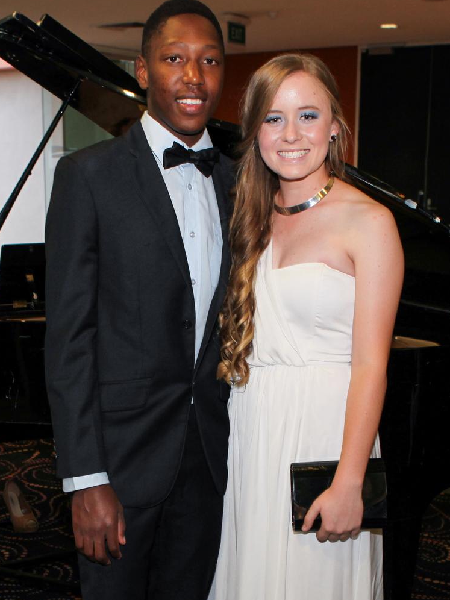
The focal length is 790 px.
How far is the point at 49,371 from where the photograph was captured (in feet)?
5.59

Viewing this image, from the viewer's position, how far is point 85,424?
167 cm

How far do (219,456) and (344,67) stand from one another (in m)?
8.69

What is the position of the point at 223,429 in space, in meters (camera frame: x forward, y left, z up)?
(1.91, 0.00, -0.31)

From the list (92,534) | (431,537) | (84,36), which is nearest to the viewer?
(92,534)

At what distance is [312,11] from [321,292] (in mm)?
6187

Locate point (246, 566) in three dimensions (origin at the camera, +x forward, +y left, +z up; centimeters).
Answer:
(188, -5, -64)

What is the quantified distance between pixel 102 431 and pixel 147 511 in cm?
22

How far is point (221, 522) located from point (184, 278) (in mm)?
645

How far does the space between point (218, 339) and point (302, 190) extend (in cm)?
41

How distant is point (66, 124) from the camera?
10401 millimetres

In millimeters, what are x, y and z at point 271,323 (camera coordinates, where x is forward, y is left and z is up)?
(1857, -110, -56)

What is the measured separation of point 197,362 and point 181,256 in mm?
248

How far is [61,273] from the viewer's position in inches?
65.6

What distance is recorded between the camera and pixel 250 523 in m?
1.88

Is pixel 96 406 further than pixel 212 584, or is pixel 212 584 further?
pixel 212 584

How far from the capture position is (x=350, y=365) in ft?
5.96

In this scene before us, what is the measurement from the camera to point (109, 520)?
168 centimetres

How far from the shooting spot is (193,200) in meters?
1.86

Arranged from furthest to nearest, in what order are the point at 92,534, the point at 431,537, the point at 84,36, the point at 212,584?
1. the point at 84,36
2. the point at 431,537
3. the point at 212,584
4. the point at 92,534

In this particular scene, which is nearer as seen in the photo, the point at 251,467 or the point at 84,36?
the point at 251,467

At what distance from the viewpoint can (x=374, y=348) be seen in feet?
5.63

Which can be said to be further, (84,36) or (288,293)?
(84,36)
